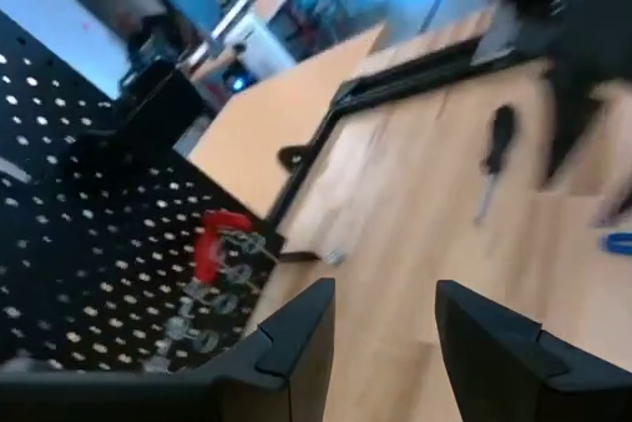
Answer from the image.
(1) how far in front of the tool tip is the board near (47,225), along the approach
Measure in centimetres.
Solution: 23.9 centimetres.
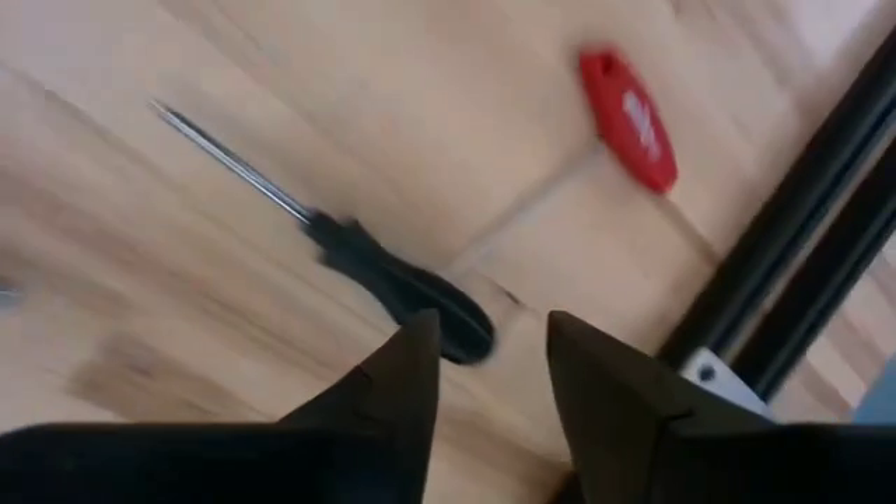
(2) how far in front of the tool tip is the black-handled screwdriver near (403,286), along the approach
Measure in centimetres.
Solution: 6.1 centimetres.
